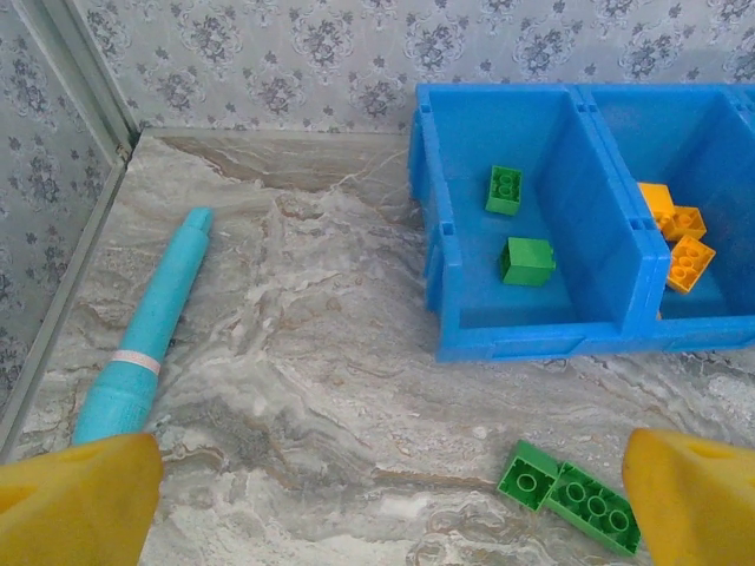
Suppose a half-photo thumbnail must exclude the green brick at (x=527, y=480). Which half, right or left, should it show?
left
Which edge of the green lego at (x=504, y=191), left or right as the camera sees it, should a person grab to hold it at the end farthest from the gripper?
right
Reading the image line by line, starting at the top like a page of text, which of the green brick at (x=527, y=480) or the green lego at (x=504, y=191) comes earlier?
the green lego
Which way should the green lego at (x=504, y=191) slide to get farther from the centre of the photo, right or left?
right
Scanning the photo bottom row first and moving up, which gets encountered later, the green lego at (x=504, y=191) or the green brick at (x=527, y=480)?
the green lego
